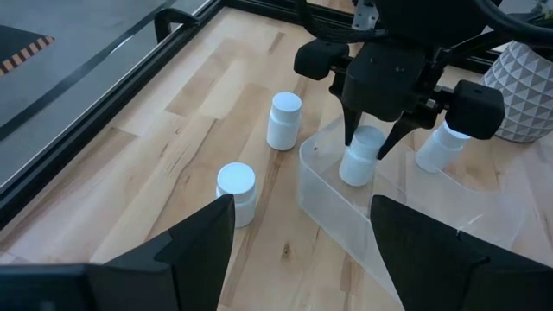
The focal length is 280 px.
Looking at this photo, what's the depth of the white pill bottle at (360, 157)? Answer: Around 13 inches
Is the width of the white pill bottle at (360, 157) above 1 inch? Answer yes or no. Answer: Yes
